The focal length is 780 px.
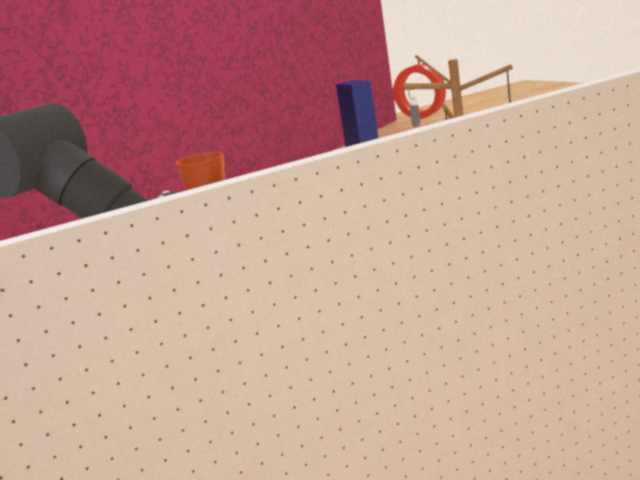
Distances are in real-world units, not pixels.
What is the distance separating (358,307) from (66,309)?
32.7 cm

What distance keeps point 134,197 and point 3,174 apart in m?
0.146

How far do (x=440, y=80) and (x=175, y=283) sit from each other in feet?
2.784

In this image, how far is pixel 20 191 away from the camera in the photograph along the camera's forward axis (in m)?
0.886

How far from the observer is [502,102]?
21.006ft

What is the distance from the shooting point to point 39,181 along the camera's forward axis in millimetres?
889

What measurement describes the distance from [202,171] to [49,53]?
2.747 m

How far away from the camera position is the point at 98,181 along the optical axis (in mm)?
886

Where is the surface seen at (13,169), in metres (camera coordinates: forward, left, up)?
(0.865, 0.339, 0.078)

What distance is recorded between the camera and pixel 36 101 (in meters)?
3.698

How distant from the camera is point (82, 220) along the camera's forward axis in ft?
2.473

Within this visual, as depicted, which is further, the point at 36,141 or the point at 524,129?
the point at 524,129

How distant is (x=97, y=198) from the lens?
881 millimetres

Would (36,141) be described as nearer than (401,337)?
Yes

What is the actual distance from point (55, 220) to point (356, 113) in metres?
1.642

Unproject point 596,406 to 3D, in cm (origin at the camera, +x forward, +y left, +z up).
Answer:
(113.0, -40.0, -24.1)

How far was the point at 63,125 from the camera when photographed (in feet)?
2.979

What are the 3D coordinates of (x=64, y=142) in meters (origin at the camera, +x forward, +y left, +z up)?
(0.902, 0.295, 0.113)

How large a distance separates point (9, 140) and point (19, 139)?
0.039 feet

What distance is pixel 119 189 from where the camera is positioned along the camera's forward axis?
2.917 feet
